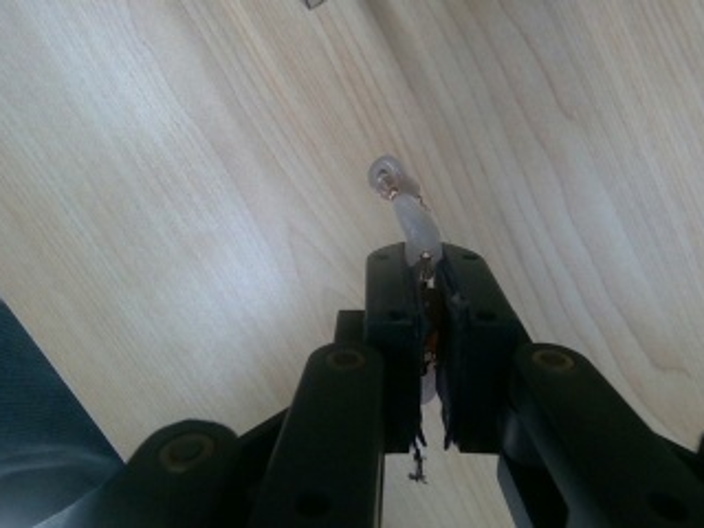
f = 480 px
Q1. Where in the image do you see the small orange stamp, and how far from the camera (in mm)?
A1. There isn't a small orange stamp in this view.

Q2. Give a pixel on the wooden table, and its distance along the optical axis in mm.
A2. (x=181, y=141), 204 mm

